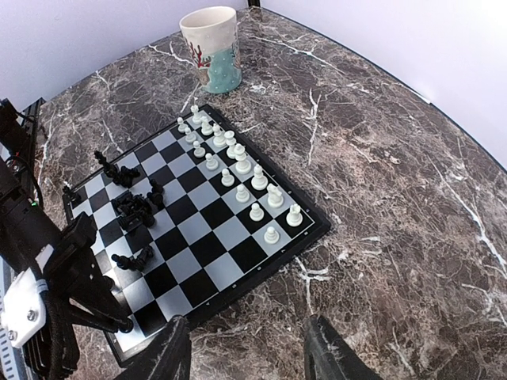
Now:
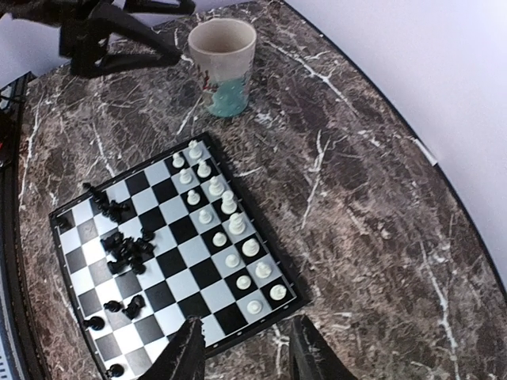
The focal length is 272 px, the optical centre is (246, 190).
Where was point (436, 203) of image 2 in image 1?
[439, 130]
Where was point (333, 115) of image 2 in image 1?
[320, 77]
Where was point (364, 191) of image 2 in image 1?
[364, 127]
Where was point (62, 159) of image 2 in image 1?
[76, 152]
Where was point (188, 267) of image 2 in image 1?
[198, 211]
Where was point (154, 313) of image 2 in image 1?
[165, 261]
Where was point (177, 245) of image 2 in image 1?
[186, 193]
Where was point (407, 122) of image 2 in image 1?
[391, 74]
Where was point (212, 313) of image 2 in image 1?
[227, 251]
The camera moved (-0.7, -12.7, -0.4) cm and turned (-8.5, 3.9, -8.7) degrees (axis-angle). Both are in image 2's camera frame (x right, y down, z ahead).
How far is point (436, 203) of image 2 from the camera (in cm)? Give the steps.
In image 1: (439, 130)
Lens distortion: too large to triangulate
Depth by eye ≈ 37.5 cm
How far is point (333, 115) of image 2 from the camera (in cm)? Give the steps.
In image 1: (320, 77)
Lens distortion: too large to triangulate
Depth by eye ≈ 44.1 cm
